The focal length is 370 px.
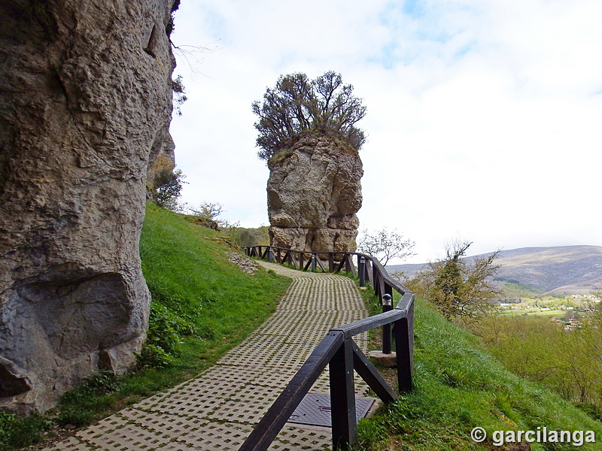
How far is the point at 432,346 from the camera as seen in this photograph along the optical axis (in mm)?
5324

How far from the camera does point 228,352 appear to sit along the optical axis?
18.4 feet

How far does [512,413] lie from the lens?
3605 mm

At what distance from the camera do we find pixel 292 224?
2425 centimetres

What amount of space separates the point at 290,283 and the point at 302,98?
18054 millimetres

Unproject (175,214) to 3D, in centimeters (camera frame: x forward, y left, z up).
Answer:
(1673, 566, 49)

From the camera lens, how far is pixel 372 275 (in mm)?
10242

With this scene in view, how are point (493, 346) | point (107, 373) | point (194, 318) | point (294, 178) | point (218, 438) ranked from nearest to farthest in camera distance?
1. point (218, 438)
2. point (107, 373)
3. point (194, 318)
4. point (493, 346)
5. point (294, 178)

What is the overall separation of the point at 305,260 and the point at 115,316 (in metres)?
18.8

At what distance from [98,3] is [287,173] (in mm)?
21167

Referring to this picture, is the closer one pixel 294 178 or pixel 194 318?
pixel 194 318

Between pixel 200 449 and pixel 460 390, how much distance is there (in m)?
2.64

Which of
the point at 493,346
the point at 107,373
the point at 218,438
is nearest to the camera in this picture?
the point at 218,438

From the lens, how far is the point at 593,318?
1435cm

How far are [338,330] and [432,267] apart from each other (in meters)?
21.3

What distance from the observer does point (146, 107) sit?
14.2 ft

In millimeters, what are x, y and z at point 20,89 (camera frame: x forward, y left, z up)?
(3375, 2555, 1245)

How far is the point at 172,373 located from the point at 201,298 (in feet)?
9.95

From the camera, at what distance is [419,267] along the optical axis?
2456cm

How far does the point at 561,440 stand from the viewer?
12.4 feet

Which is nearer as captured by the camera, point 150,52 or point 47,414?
point 47,414

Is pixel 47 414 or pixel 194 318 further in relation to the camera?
pixel 194 318

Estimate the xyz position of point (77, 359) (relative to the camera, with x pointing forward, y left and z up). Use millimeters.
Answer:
(3975, 2403, -1442)
